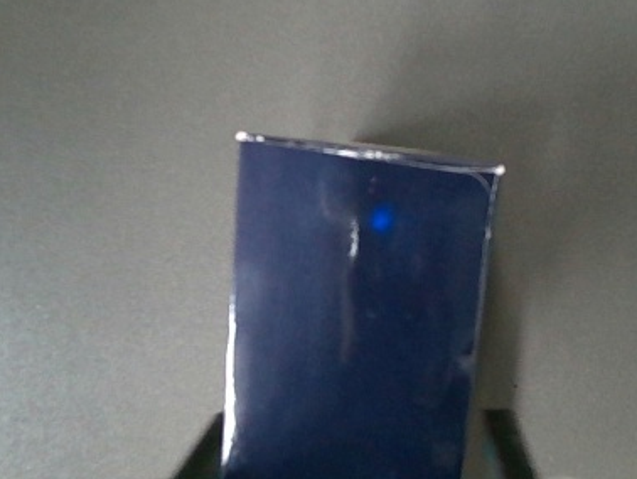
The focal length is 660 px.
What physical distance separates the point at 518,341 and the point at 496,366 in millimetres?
11

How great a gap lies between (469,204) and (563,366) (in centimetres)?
13.2

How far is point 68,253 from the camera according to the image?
0.233 m

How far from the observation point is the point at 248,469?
0.108 m

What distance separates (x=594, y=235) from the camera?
0.197 metres

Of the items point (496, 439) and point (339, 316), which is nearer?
point (339, 316)

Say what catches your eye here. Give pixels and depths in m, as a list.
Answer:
- cookie box (361, 361): 0.101 m

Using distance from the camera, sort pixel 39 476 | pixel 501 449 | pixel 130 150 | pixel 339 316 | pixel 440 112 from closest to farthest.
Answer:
pixel 339 316, pixel 501 449, pixel 440 112, pixel 130 150, pixel 39 476

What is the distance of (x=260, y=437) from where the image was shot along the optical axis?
107 millimetres

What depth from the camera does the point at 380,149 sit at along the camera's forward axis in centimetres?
20.8

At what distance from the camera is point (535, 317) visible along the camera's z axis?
0.670 feet

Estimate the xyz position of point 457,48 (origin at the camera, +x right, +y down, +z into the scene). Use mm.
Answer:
(44, -60, 199)

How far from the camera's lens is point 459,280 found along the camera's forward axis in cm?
9.7

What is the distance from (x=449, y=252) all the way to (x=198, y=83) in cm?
14.4

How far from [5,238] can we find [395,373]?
18.1cm

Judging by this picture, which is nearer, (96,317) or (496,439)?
(496,439)

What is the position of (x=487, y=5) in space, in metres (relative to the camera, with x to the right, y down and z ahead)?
(0.053, -0.073, 0.196)

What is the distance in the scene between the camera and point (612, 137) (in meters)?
0.193
